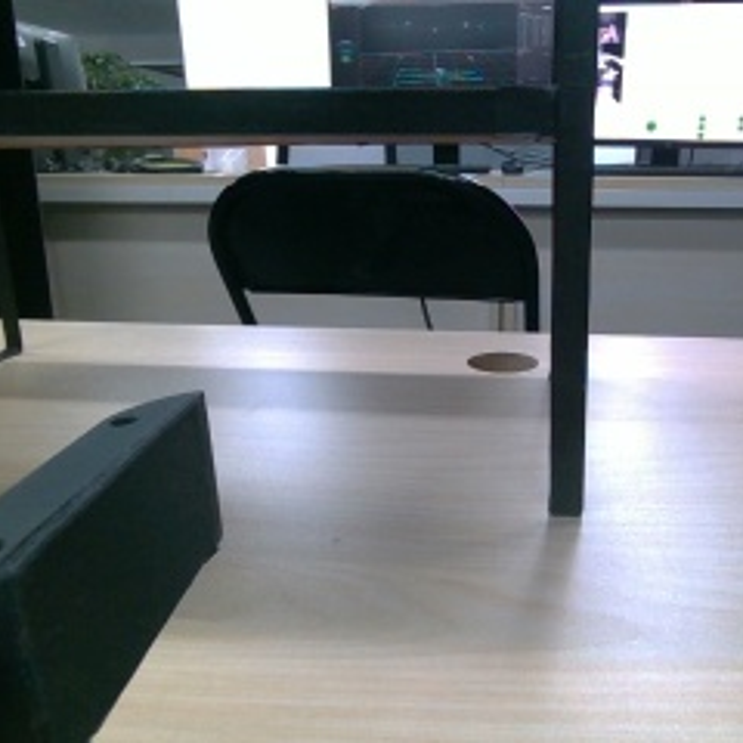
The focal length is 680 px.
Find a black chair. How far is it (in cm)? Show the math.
Pixel: (373, 246)
Edge pixels: (208, 242), (536, 252)
Size in pixels = √((536 - 208)² + (252 - 242)²) = 328 px
Physical size ≈ 44.3 cm
Depth = focal length · physical size / size in pixels = 680 · 44.3 / 328 = 91.8 cm
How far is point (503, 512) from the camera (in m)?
0.279
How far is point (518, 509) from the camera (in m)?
0.281
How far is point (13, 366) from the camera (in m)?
0.484
